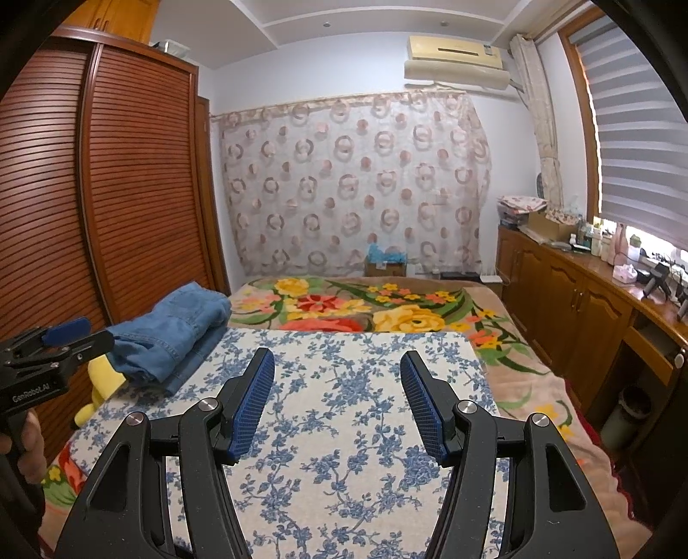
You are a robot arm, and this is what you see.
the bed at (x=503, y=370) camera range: 28.1 in
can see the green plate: false
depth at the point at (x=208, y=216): 54.5 in
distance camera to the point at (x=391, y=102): 67.4 in
